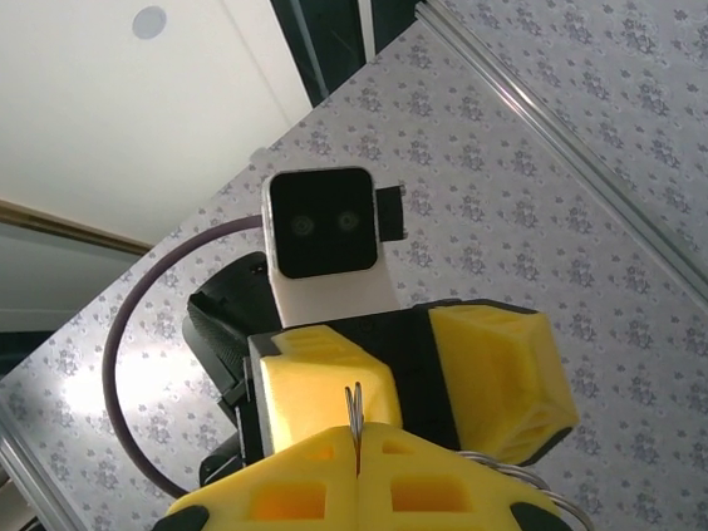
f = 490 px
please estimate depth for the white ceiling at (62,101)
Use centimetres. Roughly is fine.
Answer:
185 centimetres.
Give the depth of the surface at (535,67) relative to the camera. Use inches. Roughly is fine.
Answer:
29 inches.
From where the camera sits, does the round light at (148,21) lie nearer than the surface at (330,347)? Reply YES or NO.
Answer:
NO.
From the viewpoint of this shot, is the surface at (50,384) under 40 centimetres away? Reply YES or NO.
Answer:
NO.
